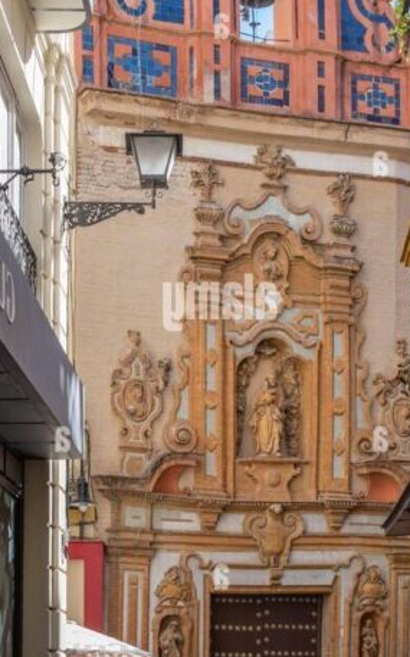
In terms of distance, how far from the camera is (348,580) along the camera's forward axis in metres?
28.1

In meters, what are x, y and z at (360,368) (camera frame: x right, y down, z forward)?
(2.20, 0.57, 28.62)

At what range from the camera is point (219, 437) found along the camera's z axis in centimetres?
2789

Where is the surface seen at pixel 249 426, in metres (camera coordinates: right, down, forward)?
(0.63, 1.37, 28.42)

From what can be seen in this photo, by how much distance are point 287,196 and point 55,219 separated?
9.62 meters

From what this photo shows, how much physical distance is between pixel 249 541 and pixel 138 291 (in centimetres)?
378

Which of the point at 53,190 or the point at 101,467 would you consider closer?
the point at 53,190

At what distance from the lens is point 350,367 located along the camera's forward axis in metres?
28.6

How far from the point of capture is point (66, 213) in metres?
19.4

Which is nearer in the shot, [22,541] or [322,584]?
[22,541]

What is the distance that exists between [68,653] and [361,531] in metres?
6.63

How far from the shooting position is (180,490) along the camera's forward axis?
27.7 meters

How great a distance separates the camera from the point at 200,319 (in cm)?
2802

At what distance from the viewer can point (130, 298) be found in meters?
27.6

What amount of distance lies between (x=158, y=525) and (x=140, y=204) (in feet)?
30.5

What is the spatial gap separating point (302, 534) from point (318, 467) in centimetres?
95

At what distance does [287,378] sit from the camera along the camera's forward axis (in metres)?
28.6

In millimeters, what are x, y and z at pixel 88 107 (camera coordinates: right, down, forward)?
(-1574, -2993, 27424)

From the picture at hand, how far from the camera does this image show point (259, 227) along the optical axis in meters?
28.4

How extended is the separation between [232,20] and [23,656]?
43.8 ft

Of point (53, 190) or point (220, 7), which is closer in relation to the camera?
point (53, 190)
